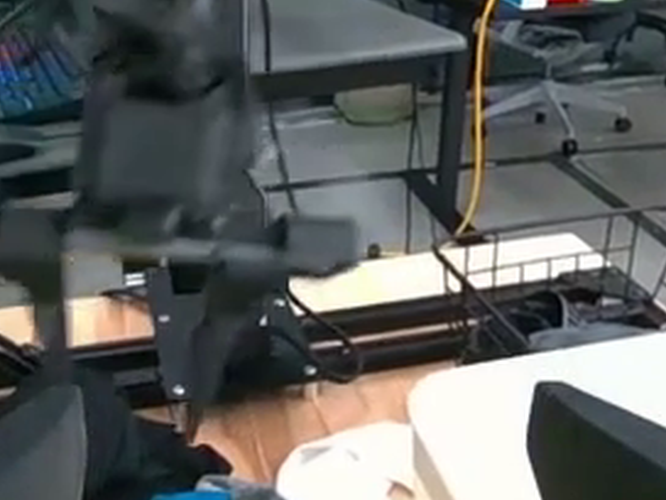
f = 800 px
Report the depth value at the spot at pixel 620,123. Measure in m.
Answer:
3.545 m
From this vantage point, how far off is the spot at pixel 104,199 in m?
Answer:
0.289 m
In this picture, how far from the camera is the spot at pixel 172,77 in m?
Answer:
0.280 m
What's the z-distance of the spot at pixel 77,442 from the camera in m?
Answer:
0.096 m
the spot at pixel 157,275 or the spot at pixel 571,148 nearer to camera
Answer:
the spot at pixel 157,275
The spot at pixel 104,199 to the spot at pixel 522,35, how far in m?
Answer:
3.319 m
